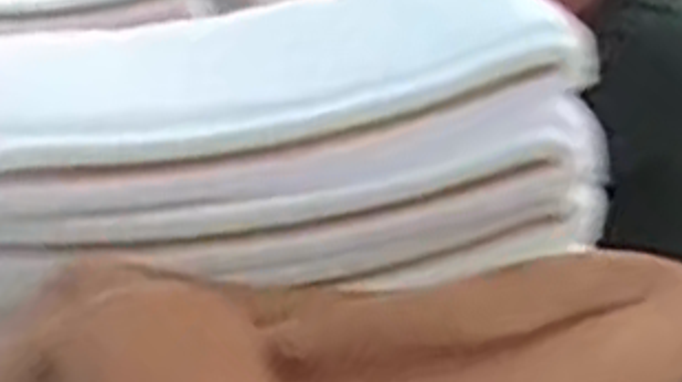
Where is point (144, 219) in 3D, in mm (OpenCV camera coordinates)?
(-129, 19, 915)

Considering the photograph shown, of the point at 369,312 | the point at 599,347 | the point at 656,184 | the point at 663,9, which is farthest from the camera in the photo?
the point at 656,184

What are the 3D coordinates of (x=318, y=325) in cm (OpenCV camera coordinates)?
(-1.4, 8.9, 90.5)

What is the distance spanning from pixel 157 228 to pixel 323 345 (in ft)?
0.44

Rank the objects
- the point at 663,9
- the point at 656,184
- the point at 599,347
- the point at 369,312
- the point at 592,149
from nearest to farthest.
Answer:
the point at 599,347 → the point at 369,312 → the point at 592,149 → the point at 663,9 → the point at 656,184

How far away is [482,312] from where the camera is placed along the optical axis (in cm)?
86.2

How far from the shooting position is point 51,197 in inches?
35.28

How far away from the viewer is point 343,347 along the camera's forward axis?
34.94 inches

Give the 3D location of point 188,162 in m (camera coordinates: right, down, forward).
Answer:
(-0.101, -0.019, 0.923)

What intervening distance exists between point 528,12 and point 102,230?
1.100 ft

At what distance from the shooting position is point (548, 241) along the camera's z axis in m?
0.98

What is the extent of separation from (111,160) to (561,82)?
31.9 cm

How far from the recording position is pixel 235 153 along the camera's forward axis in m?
0.93

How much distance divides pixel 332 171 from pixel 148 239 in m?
0.13

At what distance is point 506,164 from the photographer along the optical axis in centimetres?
97.1

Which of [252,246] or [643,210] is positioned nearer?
[252,246]

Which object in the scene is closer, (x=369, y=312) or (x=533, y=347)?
(x=533, y=347)

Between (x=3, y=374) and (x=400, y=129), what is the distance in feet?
1.08

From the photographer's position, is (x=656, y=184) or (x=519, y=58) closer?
(x=519, y=58)

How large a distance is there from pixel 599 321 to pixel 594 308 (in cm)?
4.1

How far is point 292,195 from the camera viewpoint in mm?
941

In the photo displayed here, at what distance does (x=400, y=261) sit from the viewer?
952mm

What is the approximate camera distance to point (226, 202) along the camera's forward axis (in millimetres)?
929
